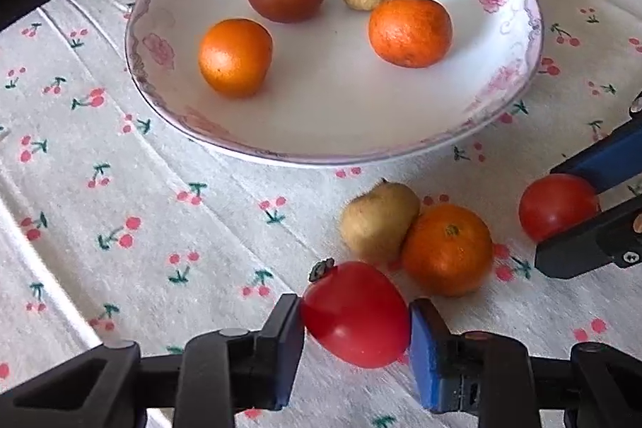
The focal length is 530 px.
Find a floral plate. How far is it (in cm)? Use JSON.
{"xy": [515, 64], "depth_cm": 20.2}
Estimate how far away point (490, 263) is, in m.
0.171
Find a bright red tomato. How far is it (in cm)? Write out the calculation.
Location: (356, 323)
Endpoints: (320, 277), (401, 358)
Apparent size = √((401 − 320)² + (358 − 277)²) = 115 px
Physical size ≈ 3.4 cm
Distance = focal length × physical size ÷ apparent size = 530 × 3.4 ÷ 115 = 15.7 cm
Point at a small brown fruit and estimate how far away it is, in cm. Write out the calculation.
Location: (379, 221)
Endpoints: (345, 205), (406, 234)
Apparent size = √((406 − 345)² + (234 − 205)²) = 68 px
Physical size ≈ 2.3 cm
Distance = focal length × physical size ÷ apparent size = 530 × 2.3 ÷ 68 = 17.9 cm
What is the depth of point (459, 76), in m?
0.226
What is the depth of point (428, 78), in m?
0.228
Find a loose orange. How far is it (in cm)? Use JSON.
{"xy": [446, 249], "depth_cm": 16.6}
